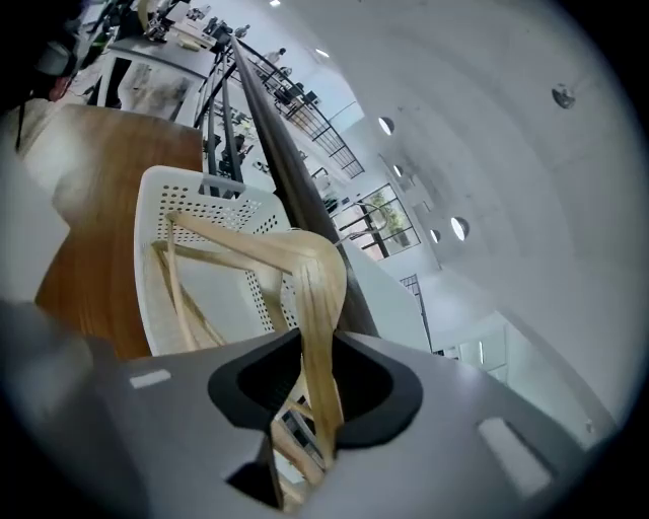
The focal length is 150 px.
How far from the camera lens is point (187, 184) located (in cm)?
18.6

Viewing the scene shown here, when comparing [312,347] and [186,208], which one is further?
[186,208]

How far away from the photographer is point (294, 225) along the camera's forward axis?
1.015 feet

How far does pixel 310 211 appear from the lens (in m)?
0.294

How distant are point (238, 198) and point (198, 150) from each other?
0.428 m

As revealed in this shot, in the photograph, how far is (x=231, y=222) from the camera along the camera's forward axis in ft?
1.068

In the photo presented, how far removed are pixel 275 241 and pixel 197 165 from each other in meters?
0.550

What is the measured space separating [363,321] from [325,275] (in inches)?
7.53

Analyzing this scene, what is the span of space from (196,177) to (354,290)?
1.103 ft

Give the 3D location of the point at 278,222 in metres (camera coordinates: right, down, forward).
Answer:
(-0.099, -0.075, 0.342)

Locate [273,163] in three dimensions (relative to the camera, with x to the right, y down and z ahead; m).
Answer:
(-0.116, -0.222, 0.331)

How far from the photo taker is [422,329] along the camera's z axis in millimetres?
1465

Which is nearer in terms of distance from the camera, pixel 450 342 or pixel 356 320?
pixel 356 320

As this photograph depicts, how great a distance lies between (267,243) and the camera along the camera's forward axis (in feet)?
0.456

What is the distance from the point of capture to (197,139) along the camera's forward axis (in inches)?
16.47

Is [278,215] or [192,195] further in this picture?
[278,215]

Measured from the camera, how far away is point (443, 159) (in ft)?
10.395

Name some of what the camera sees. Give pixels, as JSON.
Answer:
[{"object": "hanger", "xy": [253, 253]}]
